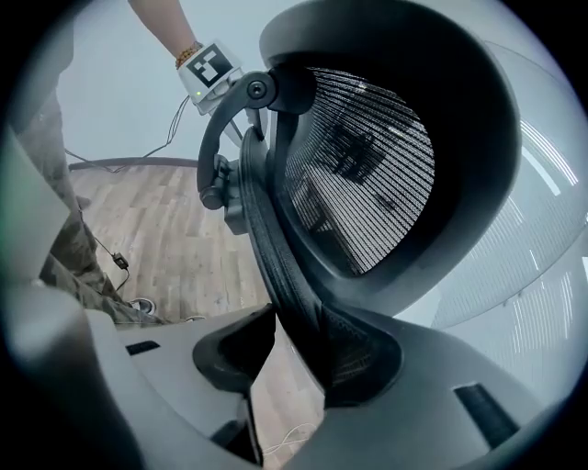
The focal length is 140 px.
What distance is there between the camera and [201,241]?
925mm

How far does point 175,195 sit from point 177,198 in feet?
0.182

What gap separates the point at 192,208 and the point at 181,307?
2.646 ft

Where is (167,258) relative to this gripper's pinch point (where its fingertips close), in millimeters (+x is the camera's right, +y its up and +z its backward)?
(-853, -112, -627)

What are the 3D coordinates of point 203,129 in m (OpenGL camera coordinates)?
(-0.954, 1.085, -1.083)

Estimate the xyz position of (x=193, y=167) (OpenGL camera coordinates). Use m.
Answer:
(-1.198, 0.784, -1.325)

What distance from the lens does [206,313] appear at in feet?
2.235

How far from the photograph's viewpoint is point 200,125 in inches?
40.83

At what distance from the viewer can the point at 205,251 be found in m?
0.895

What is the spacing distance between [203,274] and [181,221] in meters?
0.488

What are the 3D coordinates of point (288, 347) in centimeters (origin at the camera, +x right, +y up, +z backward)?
(-4.1, -73.3, -74.9)

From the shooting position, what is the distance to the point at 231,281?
871 mm

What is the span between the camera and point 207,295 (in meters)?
0.744

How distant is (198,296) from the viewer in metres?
0.716

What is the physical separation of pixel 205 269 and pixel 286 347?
2.428ft

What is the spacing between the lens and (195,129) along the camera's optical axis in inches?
41.20

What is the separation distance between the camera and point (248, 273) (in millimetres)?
961

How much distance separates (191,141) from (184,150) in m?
0.133

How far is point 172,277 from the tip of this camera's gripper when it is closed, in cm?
99.4

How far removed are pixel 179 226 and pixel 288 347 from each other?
1.174 metres
